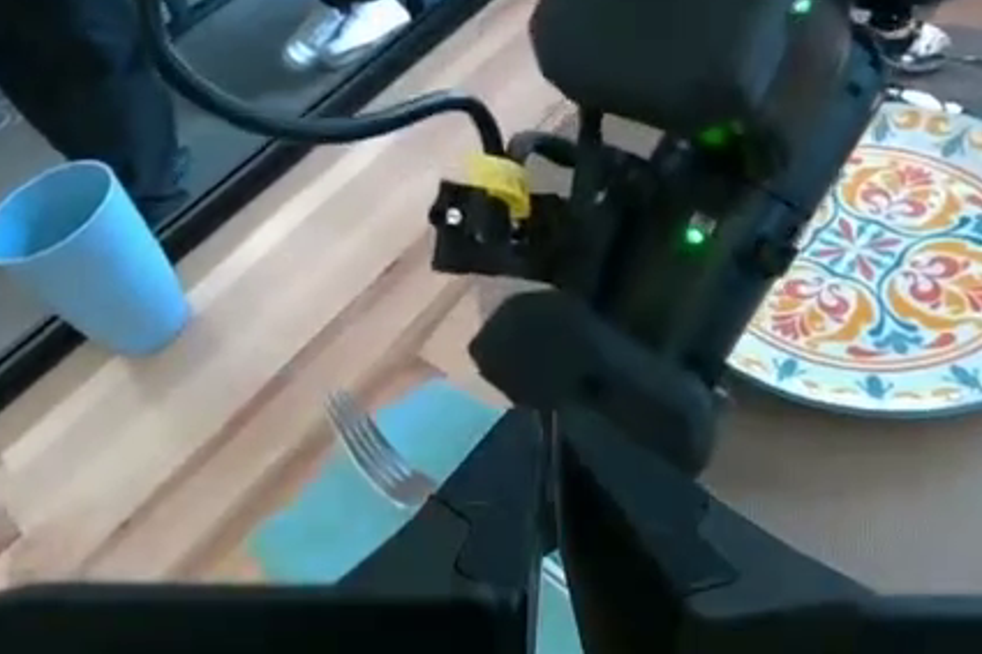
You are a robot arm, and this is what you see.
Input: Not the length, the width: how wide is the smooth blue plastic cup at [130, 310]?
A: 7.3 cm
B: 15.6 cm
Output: A: 7.3 cm
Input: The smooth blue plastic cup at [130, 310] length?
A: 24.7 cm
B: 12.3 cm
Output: B: 12.3 cm
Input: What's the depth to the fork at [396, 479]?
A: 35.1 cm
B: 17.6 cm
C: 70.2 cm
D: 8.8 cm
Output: A: 35.1 cm
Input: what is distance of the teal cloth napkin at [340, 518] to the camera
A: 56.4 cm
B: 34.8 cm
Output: B: 34.8 cm
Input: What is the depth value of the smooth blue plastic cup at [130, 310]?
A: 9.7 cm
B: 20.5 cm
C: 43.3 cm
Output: C: 43.3 cm
